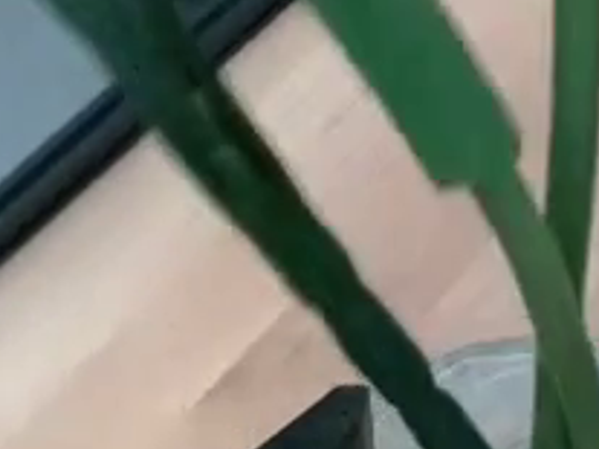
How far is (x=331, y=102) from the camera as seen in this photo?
1.458ft

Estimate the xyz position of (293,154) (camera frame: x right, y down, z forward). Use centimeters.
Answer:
(-0.1, -3.2, 43.7)

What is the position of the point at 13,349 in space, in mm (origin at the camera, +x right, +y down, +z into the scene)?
(-118, 53, 424)

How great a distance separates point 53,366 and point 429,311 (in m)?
0.160

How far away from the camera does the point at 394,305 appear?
397 mm

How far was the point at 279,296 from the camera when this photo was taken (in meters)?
0.409

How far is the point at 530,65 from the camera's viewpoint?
1.420ft

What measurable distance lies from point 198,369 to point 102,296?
56 millimetres

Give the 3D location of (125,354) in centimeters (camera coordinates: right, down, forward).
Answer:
(-7.0, 5.5, 41.2)

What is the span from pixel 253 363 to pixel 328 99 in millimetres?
129

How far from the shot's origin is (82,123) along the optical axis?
0.442m

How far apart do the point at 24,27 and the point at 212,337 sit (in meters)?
1.322

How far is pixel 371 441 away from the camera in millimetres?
102

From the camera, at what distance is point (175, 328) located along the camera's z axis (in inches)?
16.26

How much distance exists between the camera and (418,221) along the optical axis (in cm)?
41.1

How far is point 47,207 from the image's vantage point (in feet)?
1.456
